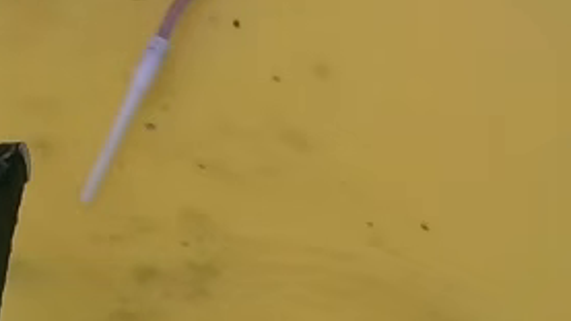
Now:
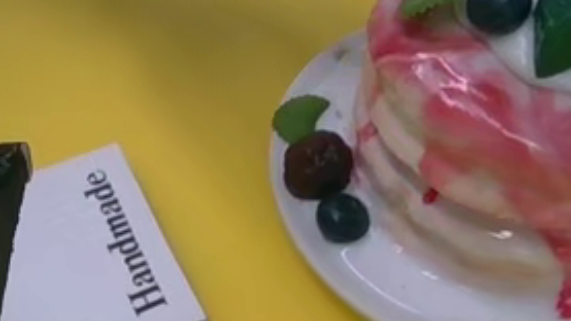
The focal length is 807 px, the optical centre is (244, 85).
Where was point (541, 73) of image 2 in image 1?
out of view
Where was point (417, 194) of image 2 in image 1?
out of view
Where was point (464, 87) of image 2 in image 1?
out of view
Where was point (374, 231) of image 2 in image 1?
out of view
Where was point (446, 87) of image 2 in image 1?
out of view
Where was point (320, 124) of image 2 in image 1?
out of view
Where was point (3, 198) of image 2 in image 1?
on the gripper
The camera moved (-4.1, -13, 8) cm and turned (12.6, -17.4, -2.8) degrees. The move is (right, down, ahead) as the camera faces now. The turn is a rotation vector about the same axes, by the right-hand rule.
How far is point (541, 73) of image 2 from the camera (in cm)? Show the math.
Match in image 1: out of view, so can't triangulate
Depth: about 17.0 cm
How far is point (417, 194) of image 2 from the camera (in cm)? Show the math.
Match in image 1: out of view, so can't triangulate
Depth: about 19.8 cm
